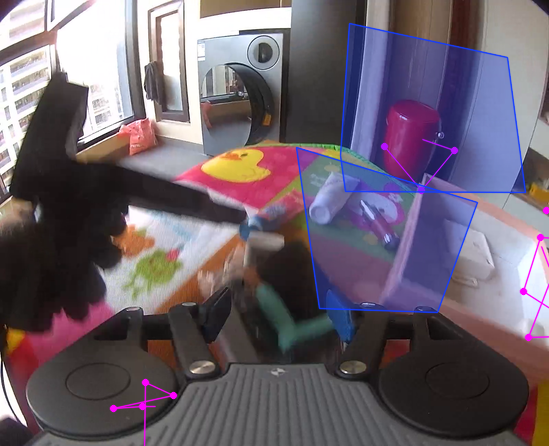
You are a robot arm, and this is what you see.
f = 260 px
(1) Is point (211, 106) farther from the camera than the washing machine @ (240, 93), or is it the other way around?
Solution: point (211, 106)
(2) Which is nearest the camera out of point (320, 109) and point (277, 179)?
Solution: point (277, 179)
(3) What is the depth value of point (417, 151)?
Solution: 39.8 inches
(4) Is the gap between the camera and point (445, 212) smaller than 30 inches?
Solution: yes
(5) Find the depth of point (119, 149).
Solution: 69.4 inches
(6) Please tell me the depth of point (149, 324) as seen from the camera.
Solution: 3.1 inches
